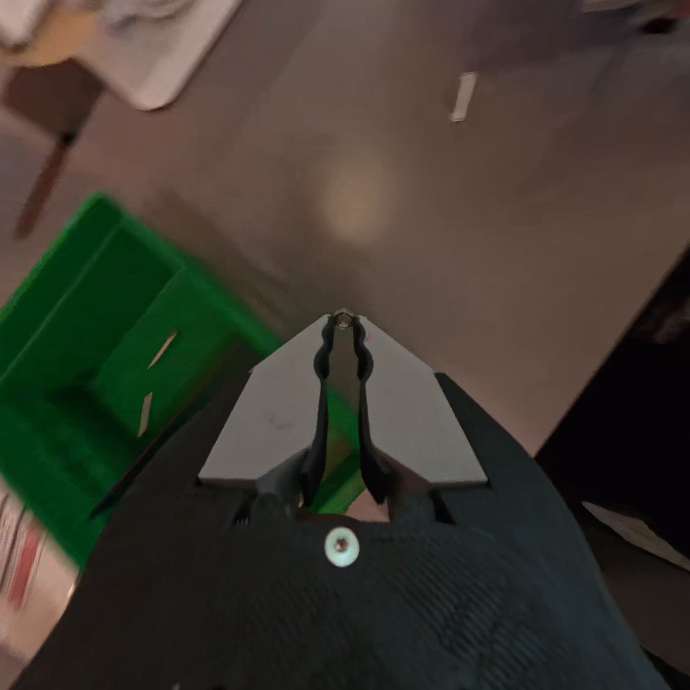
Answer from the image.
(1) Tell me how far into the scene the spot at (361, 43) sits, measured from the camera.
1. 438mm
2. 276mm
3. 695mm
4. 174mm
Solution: 2
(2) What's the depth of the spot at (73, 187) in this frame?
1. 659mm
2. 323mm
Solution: 2
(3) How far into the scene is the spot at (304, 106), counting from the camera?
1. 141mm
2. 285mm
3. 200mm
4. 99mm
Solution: 2
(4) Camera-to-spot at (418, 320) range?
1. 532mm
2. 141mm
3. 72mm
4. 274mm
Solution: 4
